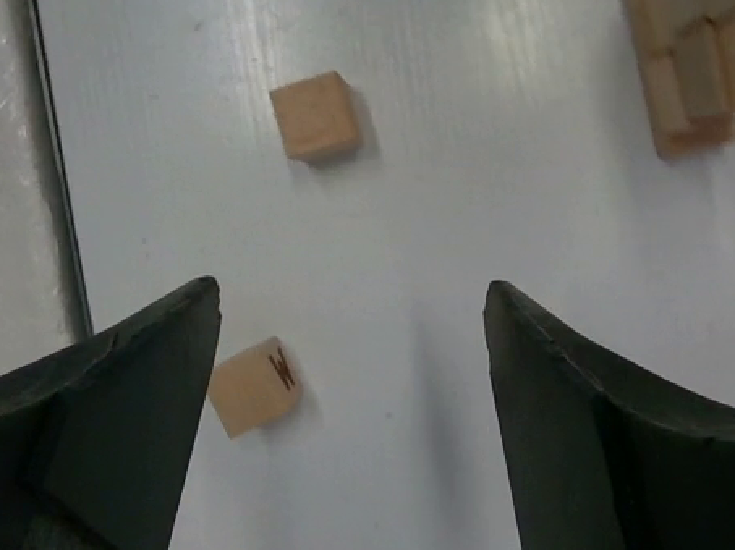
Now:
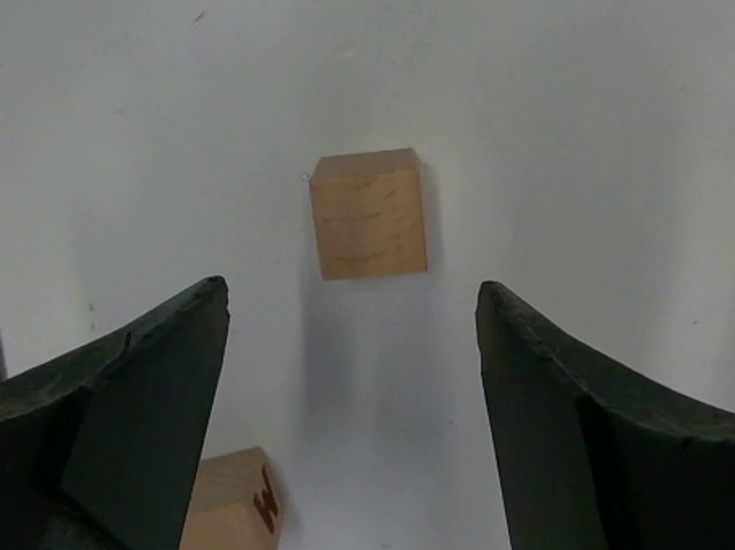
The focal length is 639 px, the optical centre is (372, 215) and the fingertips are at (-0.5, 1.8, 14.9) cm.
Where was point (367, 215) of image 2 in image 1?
[309, 106]
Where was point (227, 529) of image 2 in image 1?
[251, 378]
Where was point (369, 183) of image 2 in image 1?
[307, 88]
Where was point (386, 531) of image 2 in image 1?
[387, 401]
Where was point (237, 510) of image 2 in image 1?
[258, 365]
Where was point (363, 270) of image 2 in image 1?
[313, 144]
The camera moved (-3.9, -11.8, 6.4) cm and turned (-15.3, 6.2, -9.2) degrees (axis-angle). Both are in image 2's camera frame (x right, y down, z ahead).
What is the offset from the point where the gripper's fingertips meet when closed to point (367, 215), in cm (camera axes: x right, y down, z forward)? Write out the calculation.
Match in image 1: (309, 106)
Lens distortion: small
With the camera's turn undone = (309, 106) rotated by (15.3, -6.2, 9.2) degrees = (264, -102)
Disparity in y = -102 - 215 = -317 px
Pixels from centre = -102 - 215 = -317 px
Depth = (focal length * move down - pixels from centre * move ahead) / disparity = (639 * (-11.8) - (-317) * 6.4) / (-317) = (-7540.2 - (-2028.8)) / (-317) = -5511.4 / (-317) = 17.4 cm
Right of the camera = (x - centre x) * depth / focal length = (367 - 372) * 17.4 / 639 = -0.1 cm
Down from the camera = (y - centre y) * depth / focal length = (215 - 215) * 17.4 / 639 = 0.0 cm
Offset = (right, down, depth) - fingertips = (-0.1, 0.0, 17.4) - (-0.5, 1.8, 14.9) = (0.4, -1.8, 2.5) cm
Between the fingers? no
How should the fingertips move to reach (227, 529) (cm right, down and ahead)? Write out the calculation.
Match in image 1: (251, 378)
Lens distortion: small
With the camera's turn undone = (251, 378) rotated by (15.3, -6.2, 9.2) degrees = (171, 180)
Disparity in y = 180 - 529 = -349 px
Pixels from centre = 180 - 215 = -35 px
Depth = (focal length * move down - pixels from centre * move ahead) / disparity = (639 * (-11.8) - (-35) * 6.4) / (-349) = (-7540.2 - (-224)) / (-349) = -7316.2 / (-349) = 21.0 cm
Right of the camera ~ -4.8 cm
Down from the camera ~ 10.5 cm
Offset = (right, down, depth) - fingertips = (-4.8, 10.5, 21.0) - (-0.5, 1.8, 14.9) = (-4.3, 8.7, 6.1) cm
Between the fingers? no
